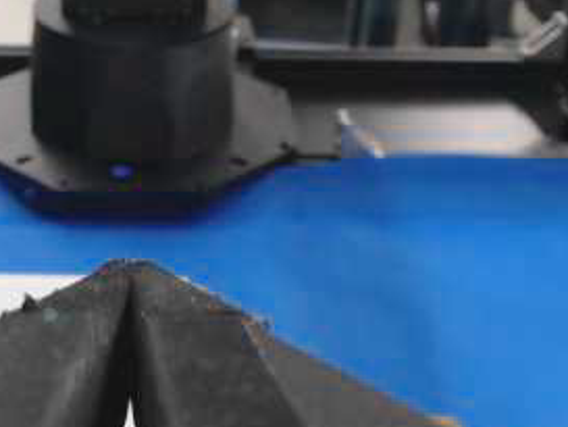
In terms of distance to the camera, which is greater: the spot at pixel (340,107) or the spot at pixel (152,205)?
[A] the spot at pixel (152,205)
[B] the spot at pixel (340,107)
[B]
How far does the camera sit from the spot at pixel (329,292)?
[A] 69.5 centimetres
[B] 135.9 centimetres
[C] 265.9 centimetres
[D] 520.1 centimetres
[A]
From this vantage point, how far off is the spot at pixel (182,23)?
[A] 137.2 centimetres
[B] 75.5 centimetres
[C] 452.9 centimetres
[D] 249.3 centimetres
[B]
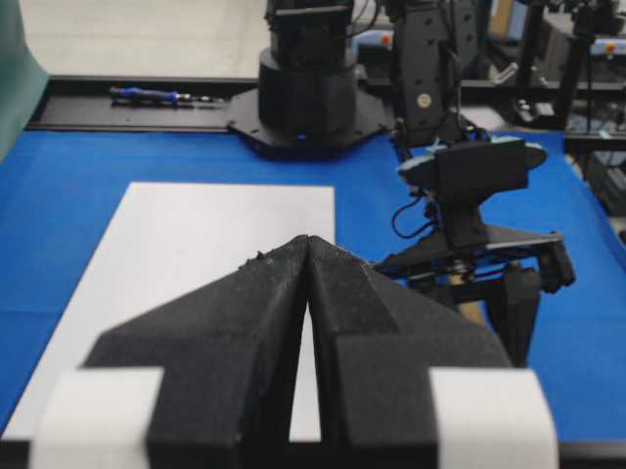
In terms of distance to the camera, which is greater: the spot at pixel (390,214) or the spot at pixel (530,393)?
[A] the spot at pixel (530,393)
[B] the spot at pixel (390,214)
[B]
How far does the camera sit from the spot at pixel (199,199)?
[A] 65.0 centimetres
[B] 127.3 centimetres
[A]
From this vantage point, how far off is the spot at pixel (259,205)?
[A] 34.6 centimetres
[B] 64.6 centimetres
[B]
